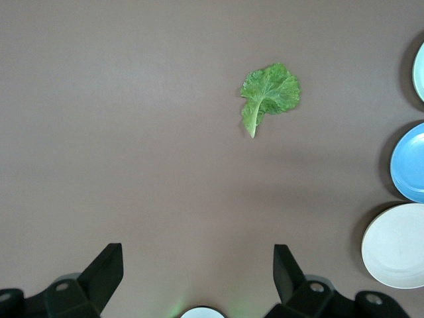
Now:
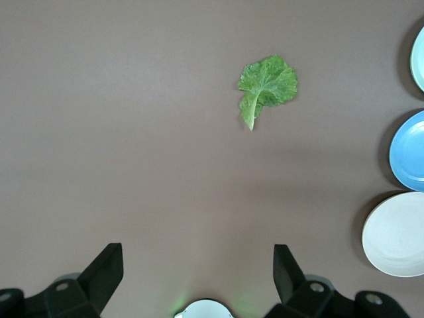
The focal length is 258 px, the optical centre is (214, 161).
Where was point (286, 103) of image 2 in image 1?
[288, 111]
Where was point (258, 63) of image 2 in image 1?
[260, 70]
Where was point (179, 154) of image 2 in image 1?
[180, 160]
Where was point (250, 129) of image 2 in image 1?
[252, 136]
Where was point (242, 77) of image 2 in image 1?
[244, 84]
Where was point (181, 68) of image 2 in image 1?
[184, 74]
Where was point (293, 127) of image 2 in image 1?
[294, 135]
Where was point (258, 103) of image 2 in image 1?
[260, 111]
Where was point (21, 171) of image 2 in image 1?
[19, 172]
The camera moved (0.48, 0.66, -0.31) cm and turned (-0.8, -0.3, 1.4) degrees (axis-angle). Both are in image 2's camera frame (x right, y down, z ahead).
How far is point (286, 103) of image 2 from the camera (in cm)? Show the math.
In image 1: (288, 111)
Lens distortion: small
Corrected for the turn = (288, 111) rotated by (0.8, 0.3, -1.4) degrees = (288, 105)
Disparity in x = 288 - 286 = 2 px, too small to triangulate
Estimated depth ~ 60.0 cm
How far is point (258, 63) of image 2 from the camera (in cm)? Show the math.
In image 1: (260, 70)
Lens distortion: small
Corrected for the turn = (260, 70) rotated by (0.8, 0.3, -1.4) degrees = (259, 65)
Disparity in y = 65 - 63 = 2 px, too small to triangulate
Estimated depth ~ 58.4 cm
